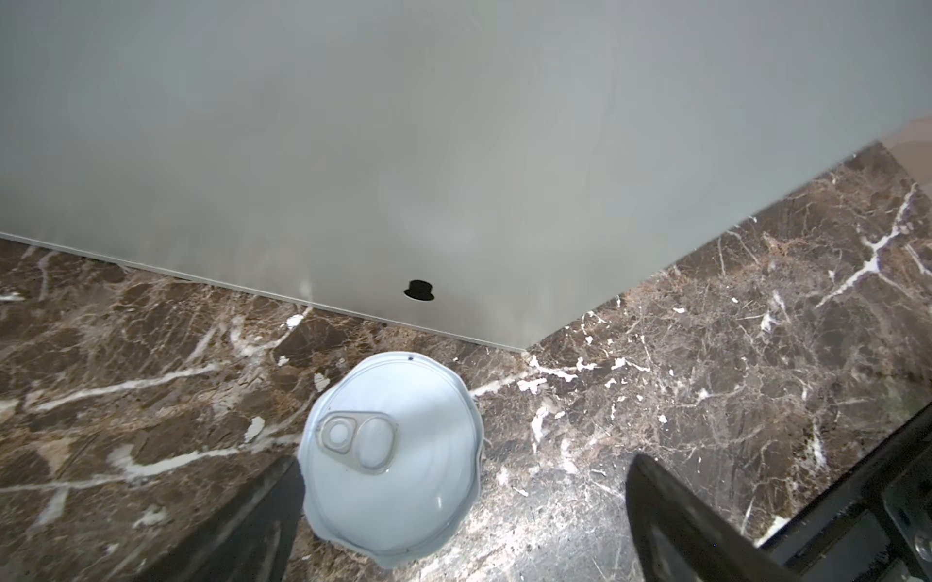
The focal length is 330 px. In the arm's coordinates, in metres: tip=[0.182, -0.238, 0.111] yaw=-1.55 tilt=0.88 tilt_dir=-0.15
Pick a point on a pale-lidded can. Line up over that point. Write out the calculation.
Pale-lidded can: pixel (391, 463)
Spot straight below the gripper: (437, 468)
Gap right in the picture: about -0.019 m
Gap up in the picture: about 0.001 m
Picture right, in the arm's axes = (cos(yaw), sin(yaw)) = (cos(-1.55), sin(-1.55)) = (0.021, -1.000)
Picture up, in the arm's axes = (-sin(yaw), cos(yaw)) = (1.000, 0.021)
Move = gap right * picture right + gap up * picture up = -0.019 * (0.021, -1.000) + 0.001 * (1.000, 0.021) = (0.001, 0.019) m
New position = tip + move = (0.182, -0.238) + (0.001, 0.019) = (0.183, -0.219) m
Length of the move = sqrt(0.001^2 + 0.019^2) = 0.019 m
Lined up to begin with (within 0.02 m)? 0.019 < 0.02, so yes
